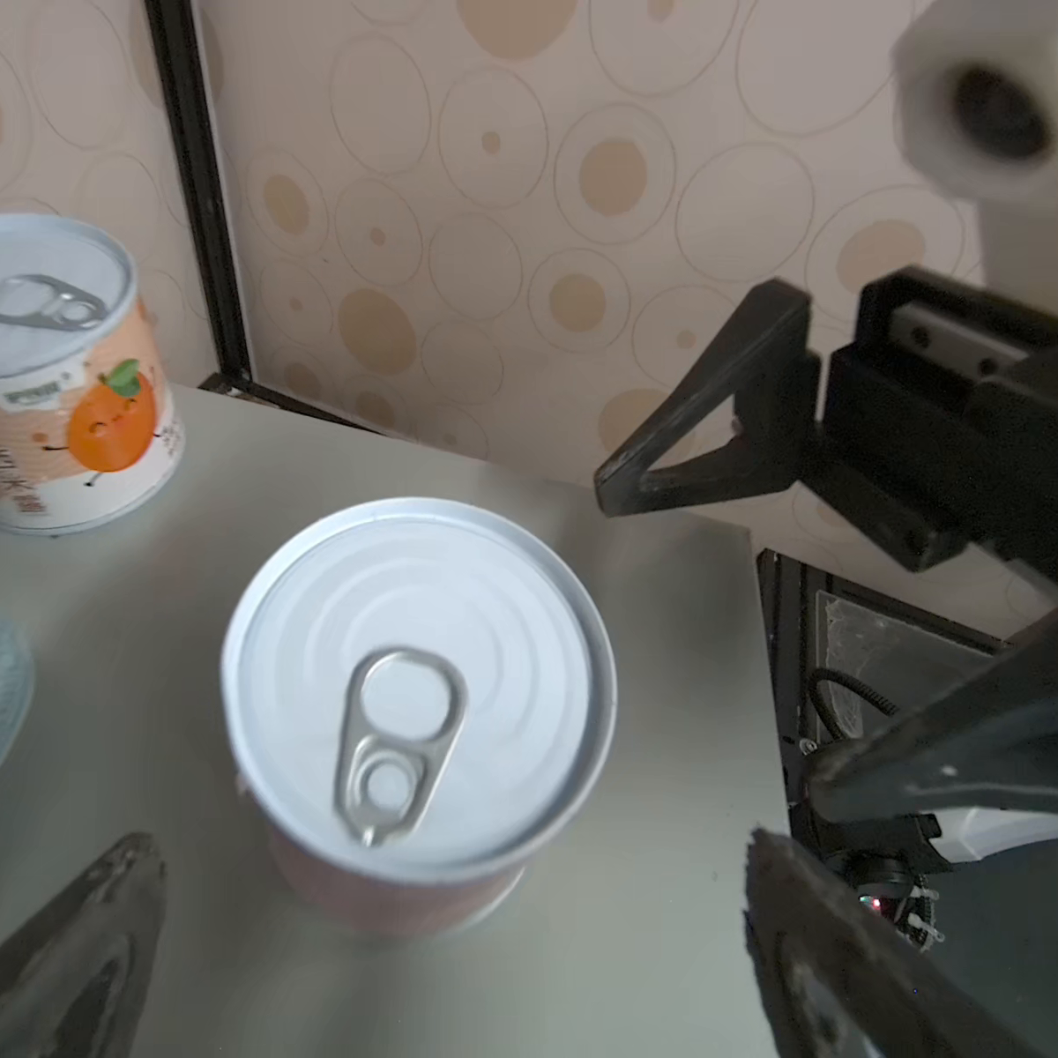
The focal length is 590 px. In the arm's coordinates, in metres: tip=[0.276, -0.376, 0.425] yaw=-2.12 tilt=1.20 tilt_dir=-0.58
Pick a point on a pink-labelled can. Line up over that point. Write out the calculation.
Pink-labelled can: at (418, 697)
Spot straight below the gripper: (450, 871)
Offset right in the image ≈ -0.007 m
Offset up in the image ≈ 0.026 m
Image right, in the arm's axes = (cos(yaw), sin(yaw)) = (cos(-2.12), sin(-2.12)) = (-0.522, -0.853)
Image up, in the arm's axes = (-sin(yaw), cos(yaw)) = (0.853, -0.522)
Move = offset right * image right + offset up * image up = -0.007 * (-0.522, -0.853) + 0.026 * (0.853, -0.522) = (0.026, -0.008) m
Target = tip + move = (0.276, -0.376) + (0.026, -0.008) = (0.302, -0.384) m
Distance to move = sqrt(0.026^2 + (-0.008)^2) = 0.027 m
Lined up before moving (within 0.02 m)? 0.027 >= 0.02, so no
